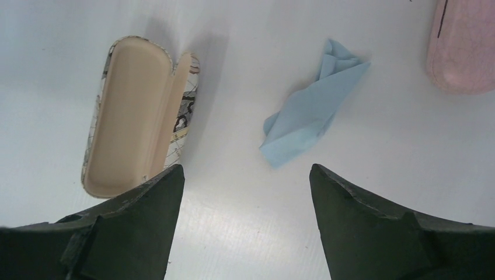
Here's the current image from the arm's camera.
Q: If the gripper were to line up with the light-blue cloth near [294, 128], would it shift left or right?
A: right
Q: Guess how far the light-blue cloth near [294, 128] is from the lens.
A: approx. 231 millimetres
